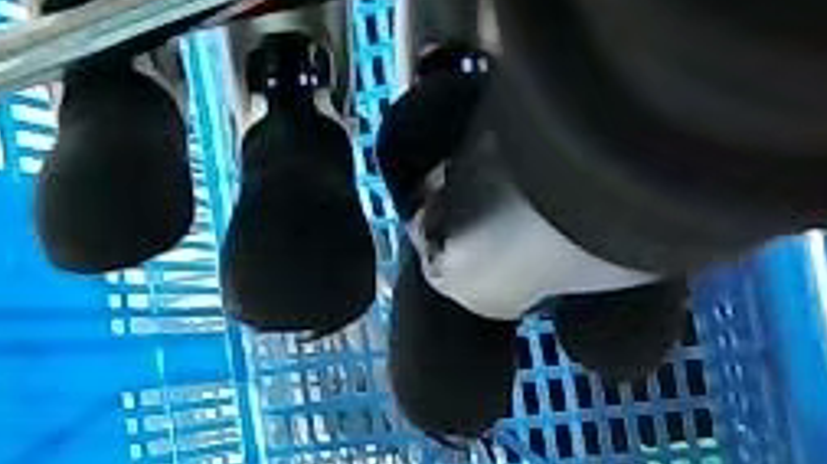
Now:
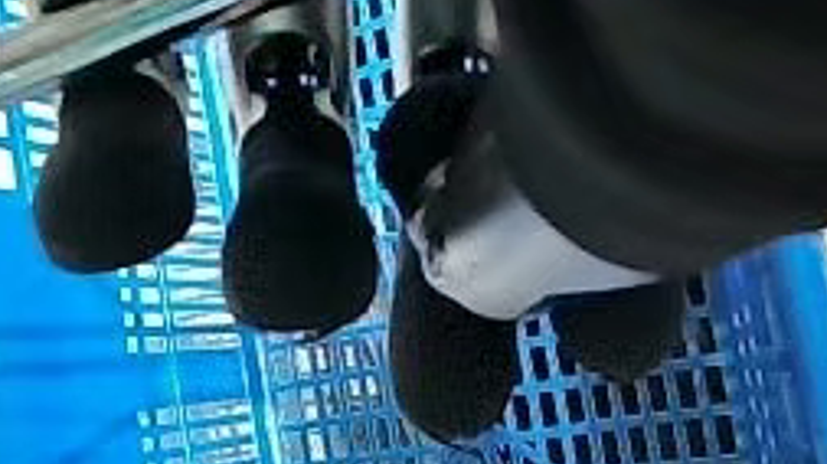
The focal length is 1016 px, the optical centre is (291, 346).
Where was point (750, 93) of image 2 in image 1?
on the gripper
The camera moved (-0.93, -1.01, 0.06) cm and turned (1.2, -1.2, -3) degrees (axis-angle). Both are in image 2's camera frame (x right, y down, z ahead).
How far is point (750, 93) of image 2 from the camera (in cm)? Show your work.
In image 1: it moves with the camera, so can't triangulate
Estimated depth ≈ 6.1 cm
